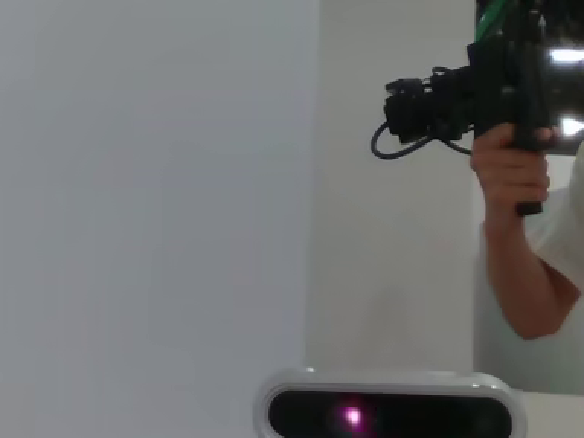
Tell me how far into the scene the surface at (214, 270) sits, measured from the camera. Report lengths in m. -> ~0.804 meters
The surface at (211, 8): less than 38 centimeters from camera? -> no
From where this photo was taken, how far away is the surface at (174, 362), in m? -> ~0.788 meters
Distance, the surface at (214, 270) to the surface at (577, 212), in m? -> ~0.573 meters
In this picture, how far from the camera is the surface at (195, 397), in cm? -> ~78.7 centimeters
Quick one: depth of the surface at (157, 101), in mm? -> ~820 millimeters
